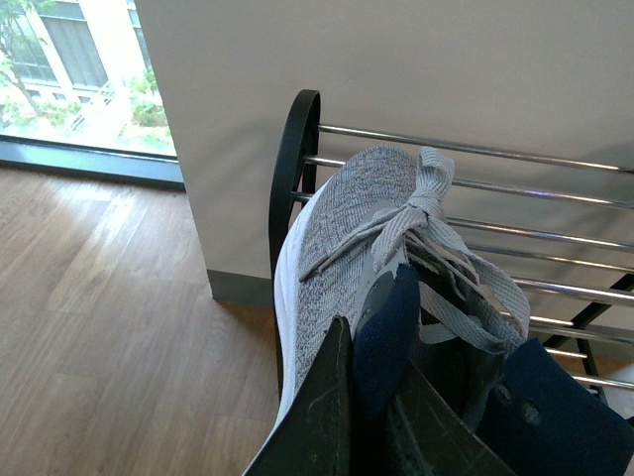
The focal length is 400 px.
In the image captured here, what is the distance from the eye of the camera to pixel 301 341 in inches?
4.80

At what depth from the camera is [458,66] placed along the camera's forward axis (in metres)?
0.381

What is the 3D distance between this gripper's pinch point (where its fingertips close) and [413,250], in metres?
0.046

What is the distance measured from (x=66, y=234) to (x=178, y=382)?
20.10 inches

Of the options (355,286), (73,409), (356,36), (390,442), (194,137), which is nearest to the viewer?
(390,442)

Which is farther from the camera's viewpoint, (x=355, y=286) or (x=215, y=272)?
(x=215, y=272)

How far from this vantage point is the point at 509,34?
35.4 cm

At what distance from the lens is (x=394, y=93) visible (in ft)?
1.341

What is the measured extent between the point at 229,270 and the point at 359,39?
0.418 meters

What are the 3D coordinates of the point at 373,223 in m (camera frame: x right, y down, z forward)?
(0.019, -0.007, 0.134)

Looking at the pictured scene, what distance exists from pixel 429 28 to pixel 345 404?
383 mm

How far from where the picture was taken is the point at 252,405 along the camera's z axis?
708 millimetres

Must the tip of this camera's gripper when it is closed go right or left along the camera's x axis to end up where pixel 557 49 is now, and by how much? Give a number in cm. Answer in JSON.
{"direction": "right", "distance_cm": 21.0}

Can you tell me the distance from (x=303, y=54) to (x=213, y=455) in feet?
2.037

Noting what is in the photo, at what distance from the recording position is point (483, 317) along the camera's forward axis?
136mm

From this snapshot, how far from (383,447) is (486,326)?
80 mm

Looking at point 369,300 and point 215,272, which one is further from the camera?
point 215,272

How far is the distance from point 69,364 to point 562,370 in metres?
0.837

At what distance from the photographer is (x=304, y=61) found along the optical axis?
1.323 feet

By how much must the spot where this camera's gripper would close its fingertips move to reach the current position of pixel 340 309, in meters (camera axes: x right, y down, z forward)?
(-0.002, -0.001, 0.021)

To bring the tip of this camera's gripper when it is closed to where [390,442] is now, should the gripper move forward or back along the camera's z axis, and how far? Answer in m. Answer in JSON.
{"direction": "back", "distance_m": 0.036}

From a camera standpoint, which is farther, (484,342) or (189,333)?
(189,333)

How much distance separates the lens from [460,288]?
0.137 meters

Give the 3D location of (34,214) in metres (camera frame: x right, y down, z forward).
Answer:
(-0.722, -0.074, 1.001)

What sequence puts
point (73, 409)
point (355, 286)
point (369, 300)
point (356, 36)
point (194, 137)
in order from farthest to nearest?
point (73, 409)
point (194, 137)
point (356, 36)
point (355, 286)
point (369, 300)

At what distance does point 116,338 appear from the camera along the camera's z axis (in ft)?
2.537

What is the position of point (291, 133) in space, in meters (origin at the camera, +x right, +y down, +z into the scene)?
(-0.019, -0.085, 0.306)
